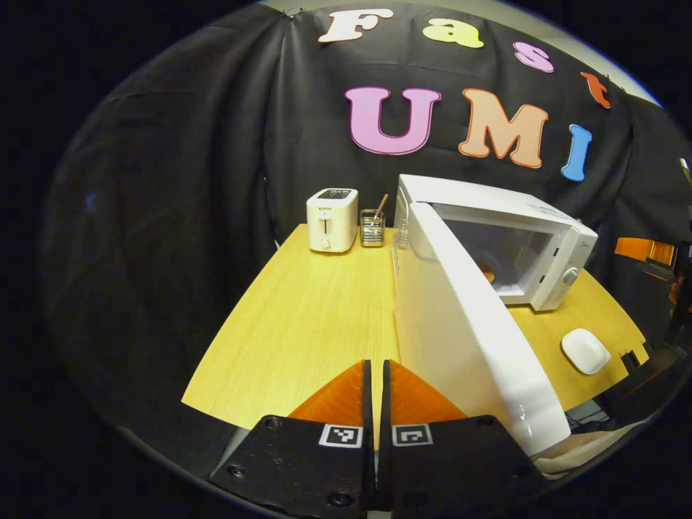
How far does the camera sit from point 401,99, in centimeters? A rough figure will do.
around 57 centimetres
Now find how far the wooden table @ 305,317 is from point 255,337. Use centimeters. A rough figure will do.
around 11 centimetres
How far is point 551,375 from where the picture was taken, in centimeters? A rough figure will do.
around 23 centimetres
